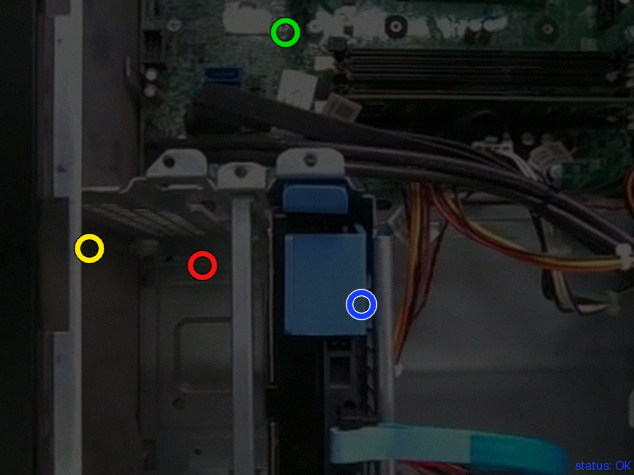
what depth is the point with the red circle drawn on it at ~12.6 in
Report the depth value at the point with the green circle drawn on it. ~12.5 in
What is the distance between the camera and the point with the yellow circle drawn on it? ~9.4 in
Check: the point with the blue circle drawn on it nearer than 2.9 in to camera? no
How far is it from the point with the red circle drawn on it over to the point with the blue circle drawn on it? ~6.6 in
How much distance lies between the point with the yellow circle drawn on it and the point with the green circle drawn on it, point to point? ~5.7 in
